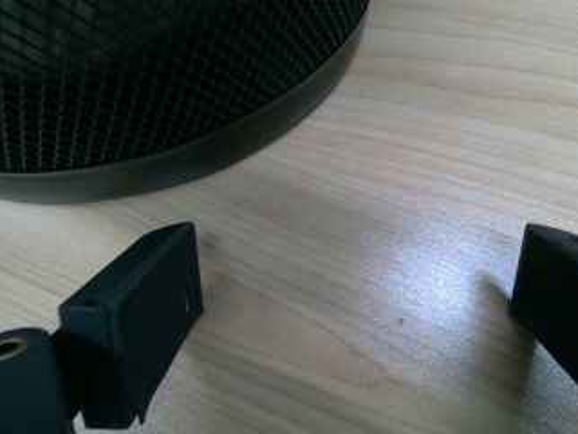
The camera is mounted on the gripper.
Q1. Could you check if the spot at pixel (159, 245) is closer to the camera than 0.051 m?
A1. no

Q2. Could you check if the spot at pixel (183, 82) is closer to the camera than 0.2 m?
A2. yes

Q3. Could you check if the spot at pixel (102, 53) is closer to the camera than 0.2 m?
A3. yes

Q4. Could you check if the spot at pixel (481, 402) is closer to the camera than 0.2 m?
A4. yes

